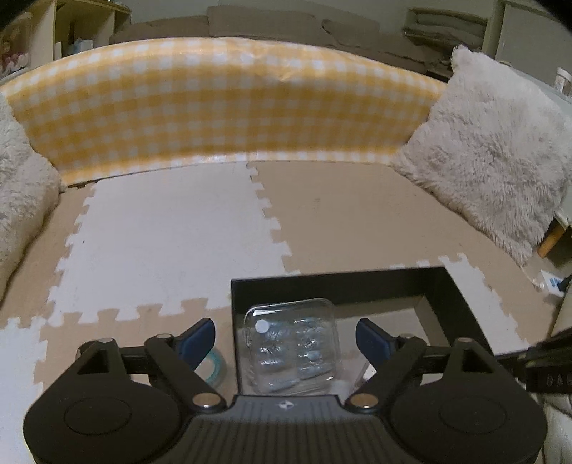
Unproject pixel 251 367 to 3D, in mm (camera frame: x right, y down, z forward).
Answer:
(-28, 88, 206)

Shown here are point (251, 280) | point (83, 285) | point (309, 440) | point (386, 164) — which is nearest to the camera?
point (309, 440)

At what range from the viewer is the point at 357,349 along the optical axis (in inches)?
8.97

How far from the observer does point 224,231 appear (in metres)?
0.323

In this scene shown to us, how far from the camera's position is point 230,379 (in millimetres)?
198

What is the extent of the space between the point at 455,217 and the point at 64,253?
0.644m

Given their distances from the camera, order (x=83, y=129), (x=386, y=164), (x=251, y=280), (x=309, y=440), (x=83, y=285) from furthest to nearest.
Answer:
1. (x=386, y=164)
2. (x=83, y=129)
3. (x=83, y=285)
4. (x=251, y=280)
5. (x=309, y=440)

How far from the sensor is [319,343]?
0.750 ft

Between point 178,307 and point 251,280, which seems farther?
point 178,307

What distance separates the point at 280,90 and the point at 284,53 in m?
0.064

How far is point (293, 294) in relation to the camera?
0.692 ft

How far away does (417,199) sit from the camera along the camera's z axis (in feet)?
1.481

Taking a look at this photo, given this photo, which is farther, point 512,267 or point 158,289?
point 512,267

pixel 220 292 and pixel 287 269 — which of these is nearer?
pixel 220 292

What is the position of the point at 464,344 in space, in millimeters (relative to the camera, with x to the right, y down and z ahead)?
(69, 33, 82)

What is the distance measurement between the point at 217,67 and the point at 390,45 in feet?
5.507

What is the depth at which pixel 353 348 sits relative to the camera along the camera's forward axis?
0.751 feet

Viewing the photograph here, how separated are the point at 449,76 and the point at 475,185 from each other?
160.5 centimetres

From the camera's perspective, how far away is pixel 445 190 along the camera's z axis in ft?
1.433

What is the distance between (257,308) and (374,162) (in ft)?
1.498

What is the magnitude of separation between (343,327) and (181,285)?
0.167m

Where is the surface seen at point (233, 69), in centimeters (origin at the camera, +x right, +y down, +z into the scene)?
(-7.4, -27.5, 30.7)

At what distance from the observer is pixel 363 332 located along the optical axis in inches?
5.09
